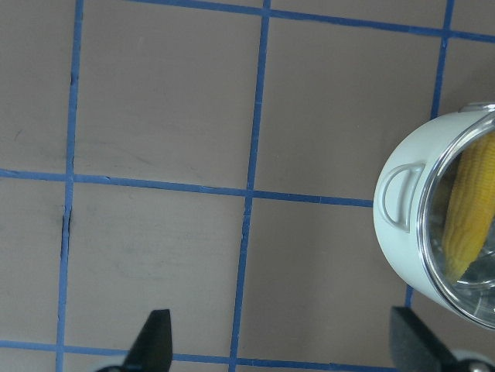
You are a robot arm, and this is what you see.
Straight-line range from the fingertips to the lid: 14.0 inches.
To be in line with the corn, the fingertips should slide 9.6 inches to the right.
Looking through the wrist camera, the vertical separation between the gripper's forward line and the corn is 0.4 inches up.
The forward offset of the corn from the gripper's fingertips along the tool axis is 9.9 inches.
